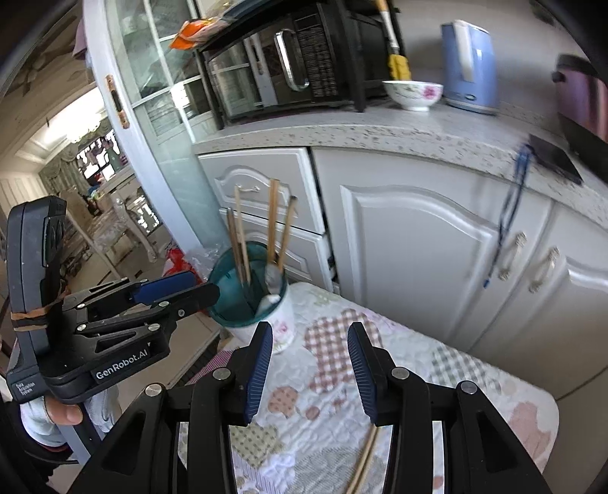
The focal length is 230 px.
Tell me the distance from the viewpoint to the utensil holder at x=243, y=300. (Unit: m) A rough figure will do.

roughly 0.36 m

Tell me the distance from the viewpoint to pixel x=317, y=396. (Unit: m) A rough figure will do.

roughly 0.30 m

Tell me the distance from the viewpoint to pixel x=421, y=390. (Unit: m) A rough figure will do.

roughly 0.07 m

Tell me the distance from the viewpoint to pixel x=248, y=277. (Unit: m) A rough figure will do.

roughly 0.34 m

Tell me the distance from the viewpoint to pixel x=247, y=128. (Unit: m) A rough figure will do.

roughly 0.51 m

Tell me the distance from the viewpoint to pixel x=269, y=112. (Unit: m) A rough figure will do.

roughly 0.52 m

